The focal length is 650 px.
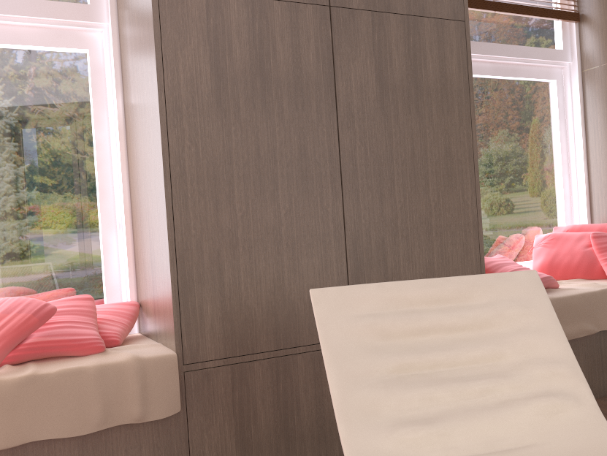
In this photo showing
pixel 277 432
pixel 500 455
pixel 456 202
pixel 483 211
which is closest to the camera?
pixel 500 455

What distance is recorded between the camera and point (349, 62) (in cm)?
260

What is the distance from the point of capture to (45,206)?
9.07 ft

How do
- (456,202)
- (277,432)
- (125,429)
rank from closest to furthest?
(125,429)
(277,432)
(456,202)

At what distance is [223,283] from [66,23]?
1.34m

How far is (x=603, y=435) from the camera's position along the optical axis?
62.7 inches

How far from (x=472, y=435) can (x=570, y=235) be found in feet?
8.15

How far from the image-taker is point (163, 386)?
221 centimetres

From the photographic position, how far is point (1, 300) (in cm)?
232

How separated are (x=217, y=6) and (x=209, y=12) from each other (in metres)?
0.04

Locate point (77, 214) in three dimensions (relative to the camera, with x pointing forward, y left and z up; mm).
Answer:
(2818, 974, 58)

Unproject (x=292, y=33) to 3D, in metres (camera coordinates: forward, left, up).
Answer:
(2.49, 0.04, 0.75)

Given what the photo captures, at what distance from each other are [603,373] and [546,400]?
5.84 ft

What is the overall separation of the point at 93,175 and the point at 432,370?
1.80 meters

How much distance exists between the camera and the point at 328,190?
254 centimetres

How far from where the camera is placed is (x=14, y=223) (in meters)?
2.71

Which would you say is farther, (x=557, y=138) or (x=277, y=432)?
(x=557, y=138)

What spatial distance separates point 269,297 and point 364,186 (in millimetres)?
599

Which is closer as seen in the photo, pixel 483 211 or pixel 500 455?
pixel 500 455

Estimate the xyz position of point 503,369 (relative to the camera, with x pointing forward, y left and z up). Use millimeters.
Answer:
(1732, -541, -382)

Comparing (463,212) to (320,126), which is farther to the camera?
(463,212)

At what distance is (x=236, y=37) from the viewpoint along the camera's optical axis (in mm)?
2392

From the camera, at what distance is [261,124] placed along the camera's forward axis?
7.95ft
